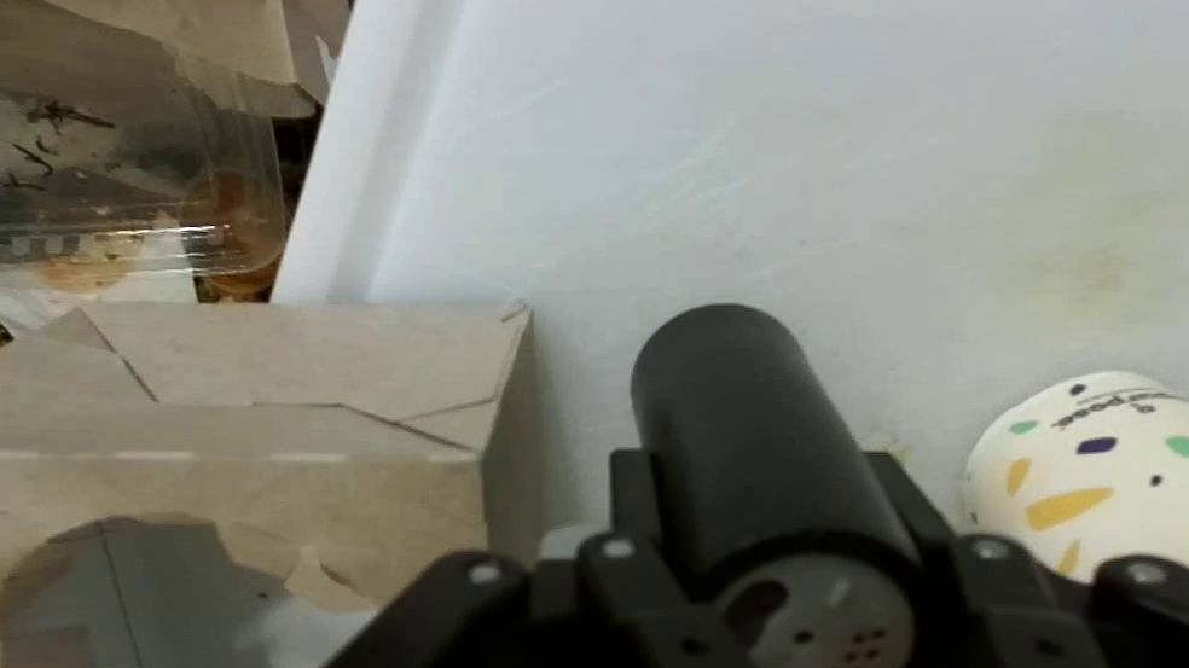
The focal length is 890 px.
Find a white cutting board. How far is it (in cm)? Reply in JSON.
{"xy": [1007, 173], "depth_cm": 19.7}
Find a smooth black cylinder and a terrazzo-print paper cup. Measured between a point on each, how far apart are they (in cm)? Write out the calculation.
Smooth black cylinder: at (770, 493), depth ≈ 13.4 cm
Terrazzo-print paper cup: at (1114, 475), depth ≈ 18.3 cm
Difference in the image plane ≈ 8.1 cm
Depth difference = 18.3 - 13.4 = 4.9 cm
Straight-line distance = sqrt(difference in the image plane^2 + depth difference^2) = sqrt(8.1^2 + 4.9^2) = 9.5 cm
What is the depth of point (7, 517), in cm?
15.1
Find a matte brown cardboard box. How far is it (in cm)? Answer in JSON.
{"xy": [297, 439], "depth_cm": 14.9}
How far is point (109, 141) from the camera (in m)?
0.407
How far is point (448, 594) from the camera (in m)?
0.113
